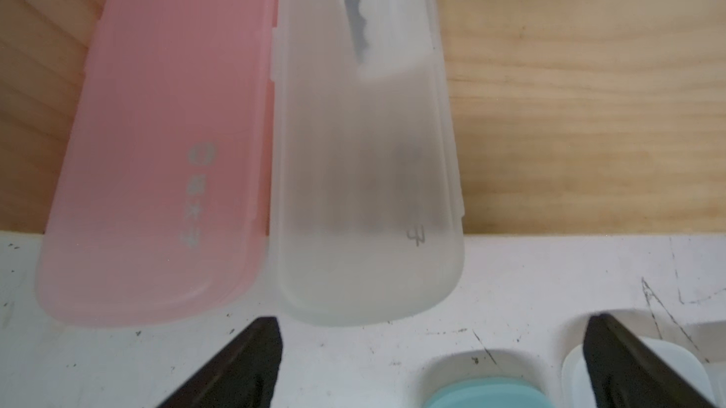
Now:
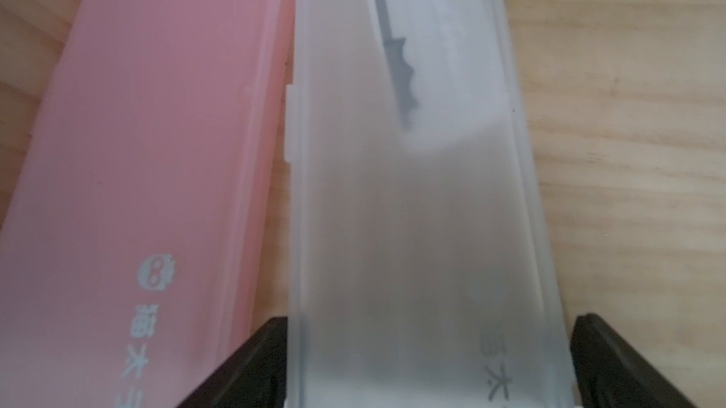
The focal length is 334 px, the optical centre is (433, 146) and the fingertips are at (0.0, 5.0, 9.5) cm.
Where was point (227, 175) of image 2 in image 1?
[247, 90]
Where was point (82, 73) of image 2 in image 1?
[122, 25]
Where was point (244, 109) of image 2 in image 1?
[256, 47]
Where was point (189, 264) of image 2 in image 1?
[226, 147]
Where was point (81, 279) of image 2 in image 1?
[144, 163]
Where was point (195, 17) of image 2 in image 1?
out of view
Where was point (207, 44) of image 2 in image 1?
[221, 3]
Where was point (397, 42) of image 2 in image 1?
[354, 1]
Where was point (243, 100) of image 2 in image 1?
[255, 41]
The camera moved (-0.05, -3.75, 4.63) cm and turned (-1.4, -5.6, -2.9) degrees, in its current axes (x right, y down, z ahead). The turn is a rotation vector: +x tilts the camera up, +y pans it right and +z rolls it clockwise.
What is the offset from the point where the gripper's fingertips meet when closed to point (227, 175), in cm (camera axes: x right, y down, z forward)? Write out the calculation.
In image 1: (247, 90)
Lens distortion: small, but non-square pixels can throw off triangulation
Depth by eye ≈ 10.2 cm
Right of the camera = (x - centre x) × depth / focal length = (227 - 433) × 10.2 / 334 = -6.3 cm
Down from the camera = (y - centre y) × depth / focal length = (175 - 146) × 10.2 / 334 = 0.9 cm
Offset = (right, down, depth) - fingertips = (-6.3, 0.9, 10.2) - (0.0, 5.0, 9.5) = (-6.3, -4.1, 0.7) cm
Between the fingers? no
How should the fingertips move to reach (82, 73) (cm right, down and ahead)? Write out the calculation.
In image 1: (122, 25)
Lens distortion: small
With the camera's turn undone = (122, 25) rotated by (1.4, 5.6, 2.9) degrees = (182, 12)
Parallax in x = 182 - 82 = 100 px
Pixels from centre = 182 - 433 = -251 px
Depth = (focal length × move right - pixels from centre × move ahead) / parallax = (334 × (-0.05) - (-251) × 4.63) / 100 = (-16.7 - (-1162.13)) / 100 = 1145.43 / 100 = 11.5 cm
Right of the camera ≈ -12.1 cm
Down from the camera ≈ -2.3 cm
Offset = (right, down, depth) - fingertips = (-12.1, -2.3, 11.5) - (0.0, 5.0, 9.5) = (-12.1, -7.3, 2.0) cm
Between the fingers? no
